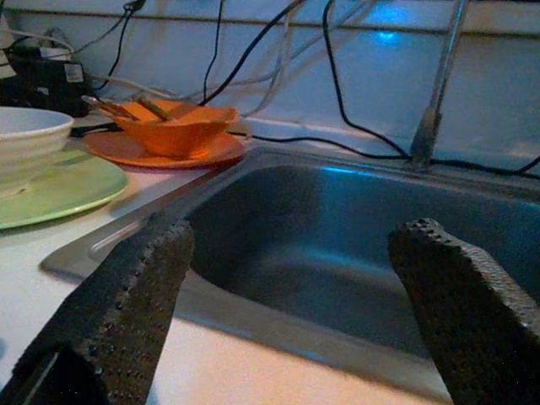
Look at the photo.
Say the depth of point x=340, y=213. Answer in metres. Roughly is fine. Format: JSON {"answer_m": 0.52}
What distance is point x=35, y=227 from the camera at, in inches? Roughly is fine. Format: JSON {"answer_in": 10}
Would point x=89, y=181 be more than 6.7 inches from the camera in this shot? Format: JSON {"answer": true}
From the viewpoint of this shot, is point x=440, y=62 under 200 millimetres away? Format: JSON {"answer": false}
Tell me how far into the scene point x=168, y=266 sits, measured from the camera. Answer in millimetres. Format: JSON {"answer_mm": 81}
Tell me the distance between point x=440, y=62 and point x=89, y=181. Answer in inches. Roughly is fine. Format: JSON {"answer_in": 18}
